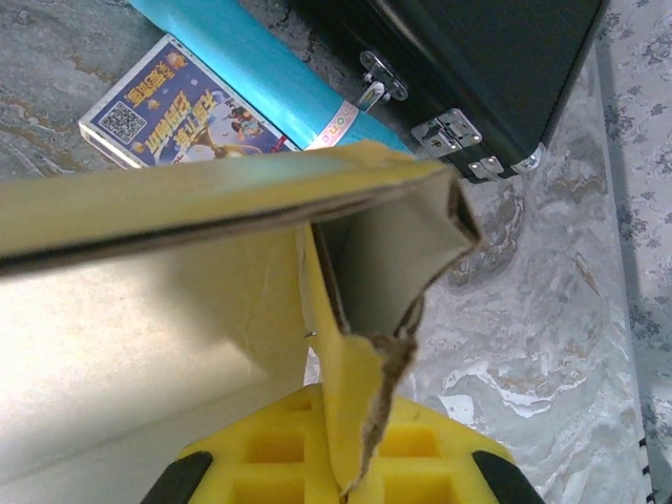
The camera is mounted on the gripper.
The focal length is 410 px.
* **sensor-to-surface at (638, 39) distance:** 432 millimetres
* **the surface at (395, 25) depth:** 203 millimetres
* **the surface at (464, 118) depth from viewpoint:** 230 millimetres
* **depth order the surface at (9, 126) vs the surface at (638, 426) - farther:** the surface at (638, 426)
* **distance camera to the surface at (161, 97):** 183 millimetres
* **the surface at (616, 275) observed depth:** 395 millimetres
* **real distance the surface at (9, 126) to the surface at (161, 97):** 62 millimetres
